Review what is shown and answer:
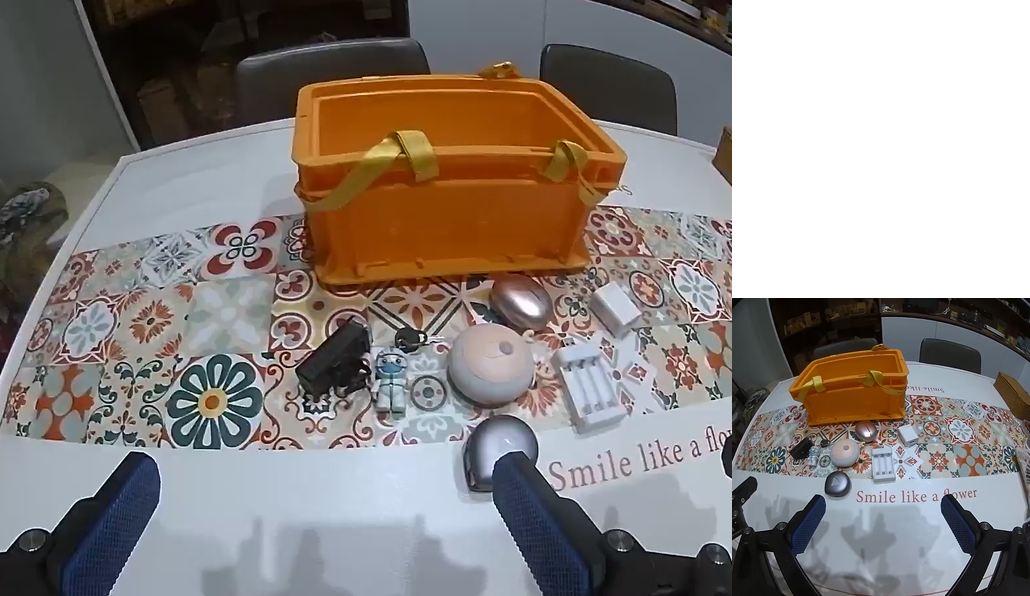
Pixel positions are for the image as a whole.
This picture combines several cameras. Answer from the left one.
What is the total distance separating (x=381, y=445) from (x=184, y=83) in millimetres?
1254

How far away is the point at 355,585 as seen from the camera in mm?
227

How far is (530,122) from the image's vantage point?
1.434 ft

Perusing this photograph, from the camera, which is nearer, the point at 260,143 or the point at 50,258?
the point at 260,143

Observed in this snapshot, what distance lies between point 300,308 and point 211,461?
16.5cm

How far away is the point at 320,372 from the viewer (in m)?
0.310

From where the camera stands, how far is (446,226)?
35.7 cm

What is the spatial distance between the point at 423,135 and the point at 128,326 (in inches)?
13.88

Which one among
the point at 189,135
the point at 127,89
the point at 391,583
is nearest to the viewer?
the point at 391,583

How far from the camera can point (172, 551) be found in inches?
9.44

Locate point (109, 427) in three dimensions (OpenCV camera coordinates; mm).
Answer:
(-238, 116, 309)

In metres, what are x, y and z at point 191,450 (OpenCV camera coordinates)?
(-0.144, 0.125, 0.296)

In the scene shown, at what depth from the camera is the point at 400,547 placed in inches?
9.59

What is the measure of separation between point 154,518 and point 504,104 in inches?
21.78

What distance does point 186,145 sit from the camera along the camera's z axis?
2.178 ft

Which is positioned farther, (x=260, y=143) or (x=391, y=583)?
(x=260, y=143)

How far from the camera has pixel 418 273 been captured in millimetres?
387
